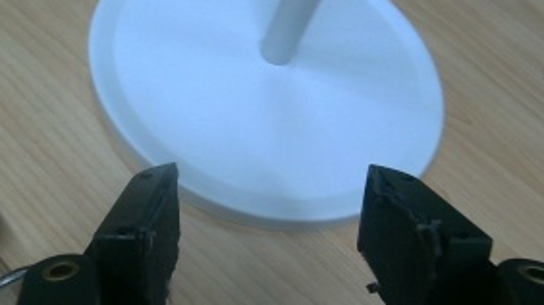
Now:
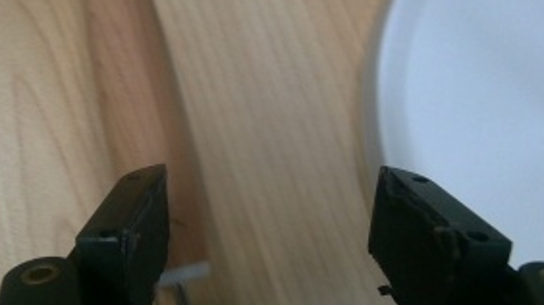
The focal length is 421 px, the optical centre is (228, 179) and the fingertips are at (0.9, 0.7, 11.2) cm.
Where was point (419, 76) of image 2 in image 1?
[127, 68]
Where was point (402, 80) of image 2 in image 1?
[114, 75]
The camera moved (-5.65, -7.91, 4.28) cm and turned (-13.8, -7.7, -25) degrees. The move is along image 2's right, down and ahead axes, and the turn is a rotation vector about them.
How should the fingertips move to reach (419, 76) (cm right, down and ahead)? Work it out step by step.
Match in image 1: (127, 68)
Lens distortion: small
Corrected for the turn = (127, 68) rotated by (13.8, 7.7, 25) degrees = (260, -69)
Parallax in x = 260 - 419 = -159 px
Pixels from centre = 260 - 228 = 32 px
Depth = (focal length * move right - pixels from centre * move ahead) / parallax = (421 * (-5.65) - 32 * 4.28) / (-159) = (-2378.65 - 136.96) / (-159) = -2515.61 / (-159) = 15.8 cm
Right of the camera = (x - centre x) * depth / focal length = (419 - 228) * 15.8 / 421 = 7.2 cm
Down from the camera = (y - centre y) * depth / focal length = (76 - 179) * 15.8 / 421 = -3.9 cm
From the fingertips = (right, down, depth) - fingertips = (7.2, -3.9, 15.8) - (0.9, 0.7, 11.2) = (6.3, -4.6, 4.6) cm
Between the fingers? no
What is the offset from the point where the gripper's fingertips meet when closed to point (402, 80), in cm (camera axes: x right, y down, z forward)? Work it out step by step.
Match in image 1: (114, 75)
Lens distortion: small
Corrected for the turn = (114, 75) rotated by (13.8, 7.7, 25) degrees = (244, -66)
Parallax in x = 244 - 402 = -158 px
Pixels from centre = 244 - 228 = 16 px
Depth = (focal length * move right - pixels from centre * move ahead) / parallax = (421 * (-5.65) - 16 * 4.28) / (-158) = (-2378.65 - 68.48) / (-158) = -2447.13 / (-158) = 15.5 cm
Right of the camera = (x - centre x) * depth / focal length = (402 - 228) * 15.5 / 421 = 6.4 cm
Down from the camera = (y - centre y) * depth / focal length = (80 - 179) * 15.5 / 421 = -3.6 cm
From the fingertips = (right, down, depth) - fingertips = (6.4, -3.6, 15.5) - (0.9, 0.7, 11.2) = (5.5, -4.3, 4.3) cm
Between the fingers? no
